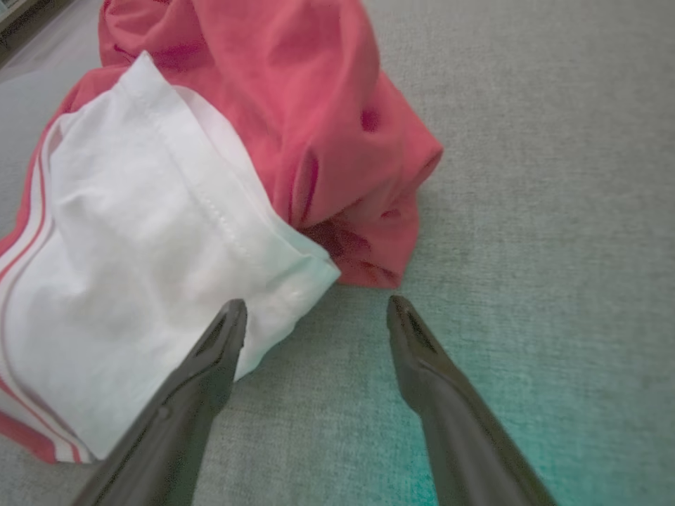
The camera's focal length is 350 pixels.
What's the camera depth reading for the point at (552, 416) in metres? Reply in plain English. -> Depth: 0.101 metres.
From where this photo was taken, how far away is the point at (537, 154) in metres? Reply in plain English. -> The point at (537, 154) sits about 0.149 metres away.
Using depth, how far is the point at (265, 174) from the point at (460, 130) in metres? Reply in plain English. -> It comes to 0.105 metres.
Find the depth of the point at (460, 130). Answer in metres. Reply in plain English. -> It's 0.164 metres away.
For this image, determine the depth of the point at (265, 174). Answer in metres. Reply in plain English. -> 0.098 metres or so.
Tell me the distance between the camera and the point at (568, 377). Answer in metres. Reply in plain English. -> Approximately 0.105 metres.
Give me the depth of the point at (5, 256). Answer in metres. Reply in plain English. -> I'd estimate 0.115 metres.
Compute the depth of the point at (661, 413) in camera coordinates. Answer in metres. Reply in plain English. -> 0.096 metres.
